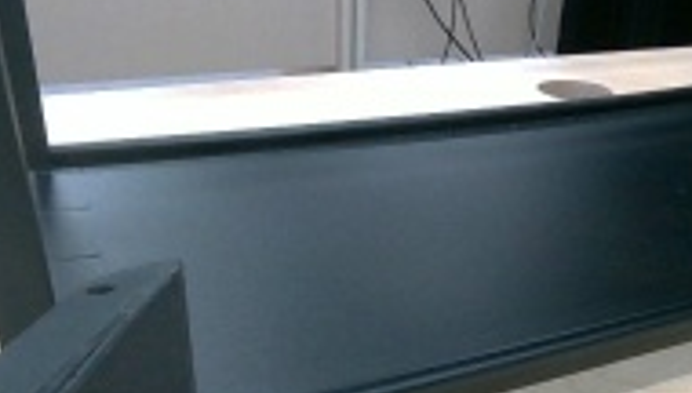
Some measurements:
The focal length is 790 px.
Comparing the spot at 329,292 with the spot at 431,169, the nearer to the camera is the spot at 329,292.
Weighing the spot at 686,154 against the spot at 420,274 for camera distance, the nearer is the spot at 420,274.
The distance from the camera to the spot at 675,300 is 13.0 in.
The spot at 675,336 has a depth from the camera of 12.1 in.
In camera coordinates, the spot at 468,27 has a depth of 70.3 in.
